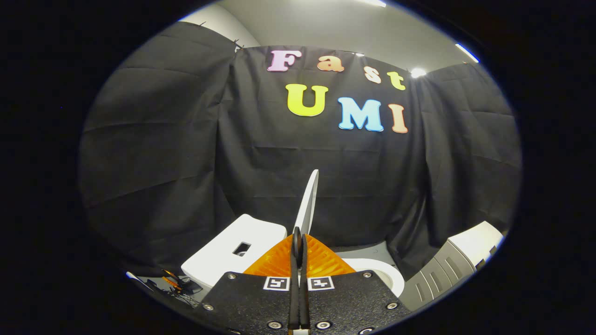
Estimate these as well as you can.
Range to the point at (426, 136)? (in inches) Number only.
39.0
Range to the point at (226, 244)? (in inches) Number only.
12.6
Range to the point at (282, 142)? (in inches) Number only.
43.1
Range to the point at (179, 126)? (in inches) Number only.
25.6
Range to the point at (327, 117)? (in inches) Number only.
43.8
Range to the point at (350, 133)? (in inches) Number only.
43.7
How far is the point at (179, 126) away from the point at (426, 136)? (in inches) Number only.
73.9
